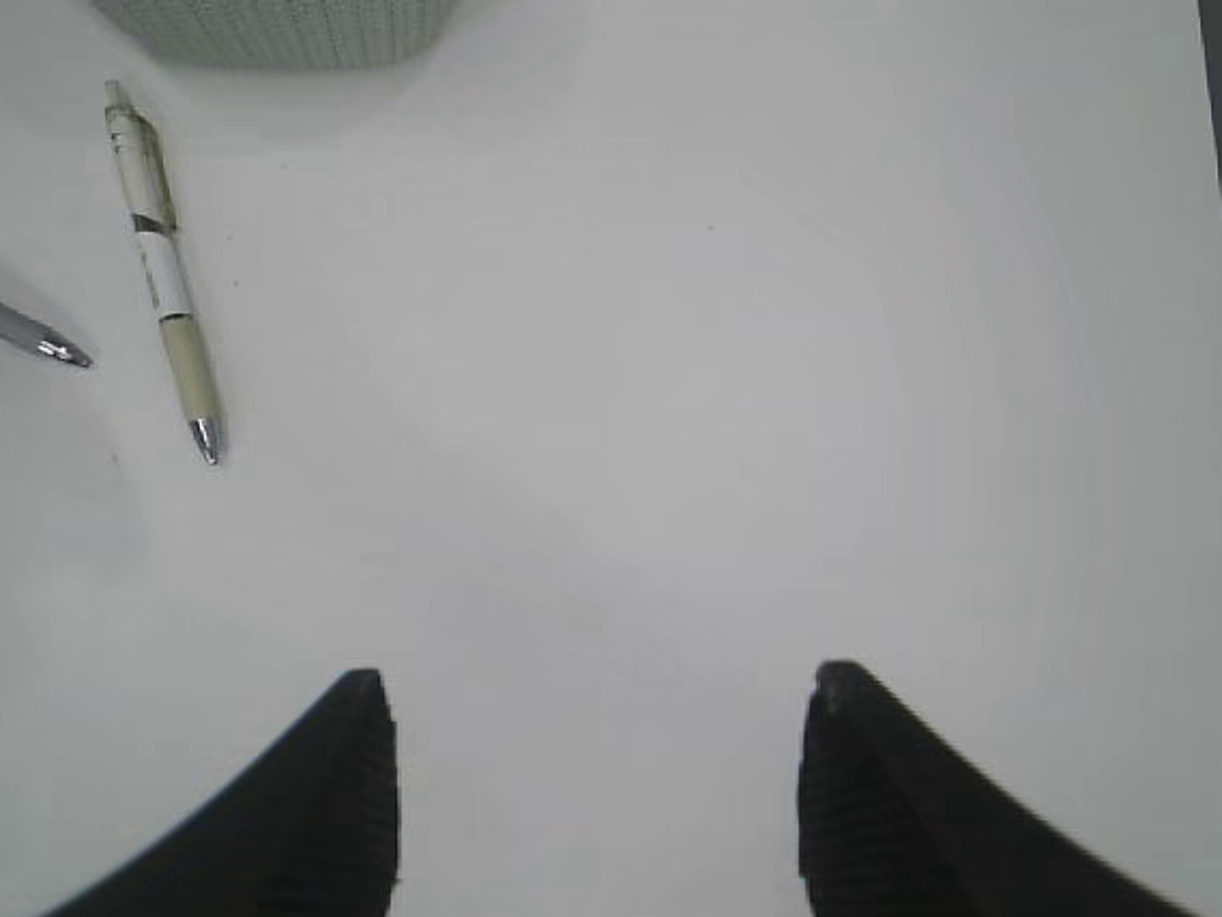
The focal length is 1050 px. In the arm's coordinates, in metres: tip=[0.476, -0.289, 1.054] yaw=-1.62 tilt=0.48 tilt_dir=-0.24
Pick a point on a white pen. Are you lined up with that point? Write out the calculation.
White pen: pixel (132, 129)
Going straight down, the gripper lands at: (510, 577)
Offset right in the image ≈ -0.138 m
Offset up in the image ≈ 0.167 m
Image right, in the arm's axes = (cos(yaw), sin(yaw)) = (cos(-1.62), sin(-1.62)) = (-0.049, -0.999)
Image up, in the arm's axes = (-sin(yaw), cos(yaw)) = (0.999, -0.049)
Move = offset right × image right + offset up × image up = -0.138 × (-0.049, -0.999) + 0.167 × (0.999, -0.049) = (0.174, 0.130) m
New position = tip + move = (0.476, -0.289) + (0.174, 0.130) = (0.650, -0.159) m
Length of the move = √(0.174² + 0.130²) = 0.217 m
Lined up (within 0.02 m)? 0.217 ≥ 0.02, so no
